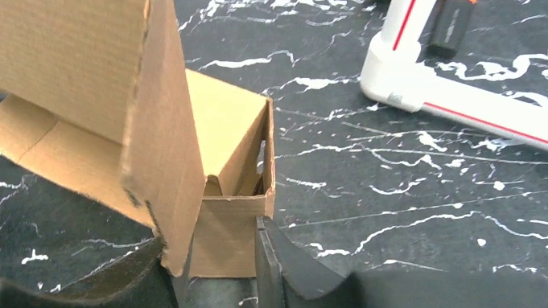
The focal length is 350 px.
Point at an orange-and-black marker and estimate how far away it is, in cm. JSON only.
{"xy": [453, 9], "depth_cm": 32.0}
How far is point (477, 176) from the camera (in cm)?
24.3
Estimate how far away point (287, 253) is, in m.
0.10
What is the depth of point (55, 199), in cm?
24.2
